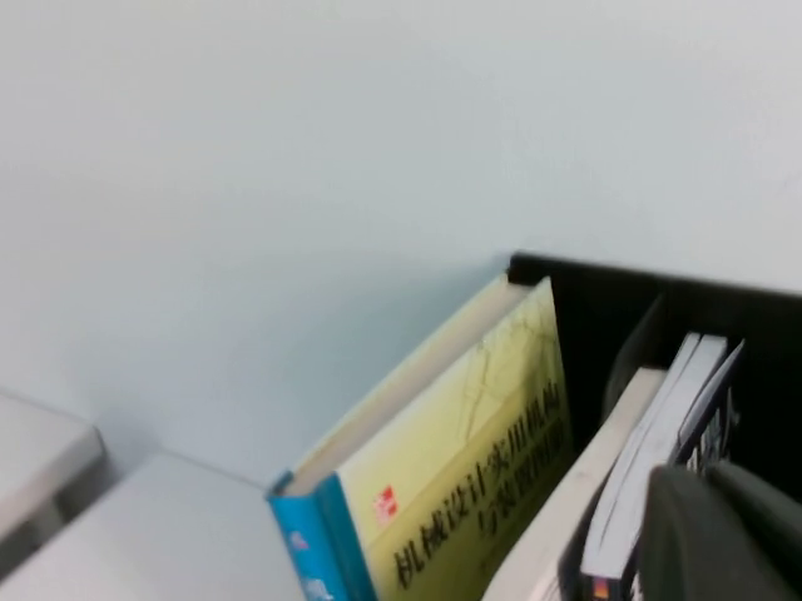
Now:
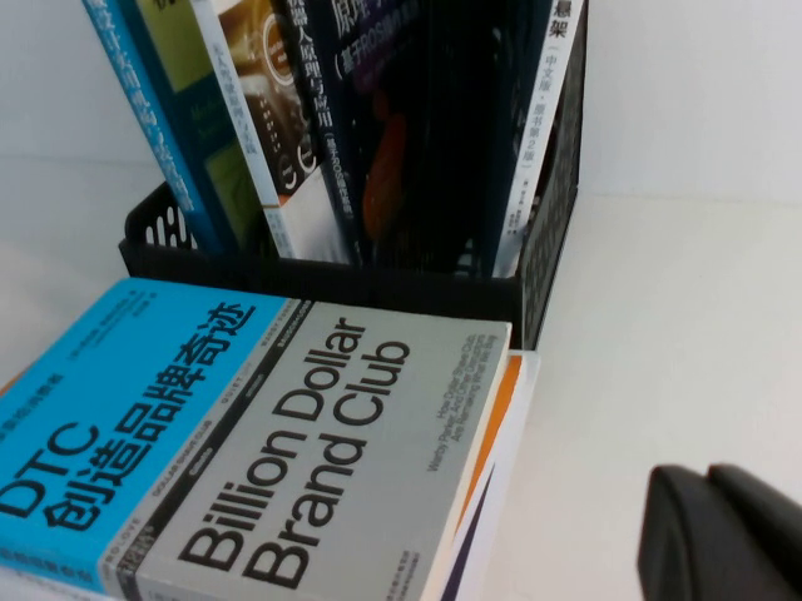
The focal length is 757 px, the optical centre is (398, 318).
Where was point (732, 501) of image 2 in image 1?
on the gripper
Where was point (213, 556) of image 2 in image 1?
out of view
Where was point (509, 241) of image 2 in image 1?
out of view
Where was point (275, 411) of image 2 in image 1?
out of view
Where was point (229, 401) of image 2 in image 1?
out of view
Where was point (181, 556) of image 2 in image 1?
out of view
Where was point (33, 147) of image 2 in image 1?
[221, 445]
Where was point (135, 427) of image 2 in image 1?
out of view
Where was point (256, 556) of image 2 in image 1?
out of view
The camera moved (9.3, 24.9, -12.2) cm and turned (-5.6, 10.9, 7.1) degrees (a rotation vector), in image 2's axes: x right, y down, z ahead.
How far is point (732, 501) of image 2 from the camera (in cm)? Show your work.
In image 1: it moves with the camera, so can't triangulate
Estimated depth ≈ 10.1 cm
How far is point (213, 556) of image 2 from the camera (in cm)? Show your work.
In image 1: out of view, so can't triangulate
Estimated depth ≈ 29.2 cm
